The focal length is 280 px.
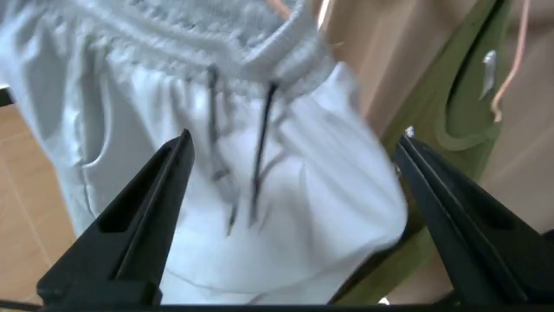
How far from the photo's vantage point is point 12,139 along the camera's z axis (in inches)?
54.52

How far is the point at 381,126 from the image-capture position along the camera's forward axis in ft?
2.148

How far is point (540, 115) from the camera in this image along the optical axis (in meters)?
0.433

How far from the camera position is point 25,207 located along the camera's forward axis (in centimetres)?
116.1

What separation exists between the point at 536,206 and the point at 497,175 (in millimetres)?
91

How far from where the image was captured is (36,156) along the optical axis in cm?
132.7

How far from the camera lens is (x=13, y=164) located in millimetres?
1289

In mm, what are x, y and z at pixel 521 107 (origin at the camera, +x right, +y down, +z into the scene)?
(400, -79, 443)

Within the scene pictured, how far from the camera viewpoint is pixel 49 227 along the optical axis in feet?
3.664

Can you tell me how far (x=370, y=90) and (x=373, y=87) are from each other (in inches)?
0.50

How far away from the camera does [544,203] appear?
51.1 cm

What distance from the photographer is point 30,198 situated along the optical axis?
1188 mm

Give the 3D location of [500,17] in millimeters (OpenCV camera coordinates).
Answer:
(304, -185, 367)

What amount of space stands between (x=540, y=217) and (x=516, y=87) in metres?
0.279

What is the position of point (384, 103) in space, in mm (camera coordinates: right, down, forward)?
(241, -115, 607)
